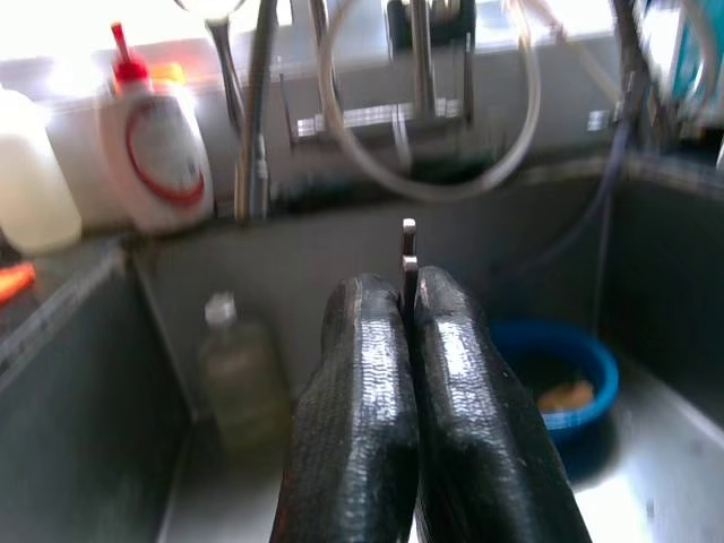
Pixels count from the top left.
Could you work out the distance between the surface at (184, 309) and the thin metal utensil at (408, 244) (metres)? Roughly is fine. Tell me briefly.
Estimated: 0.44 meters.
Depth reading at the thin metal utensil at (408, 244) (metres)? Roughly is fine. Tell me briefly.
Roughly 0.10 meters.
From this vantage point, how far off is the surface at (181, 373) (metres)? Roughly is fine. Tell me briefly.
Depth: 0.50 meters.
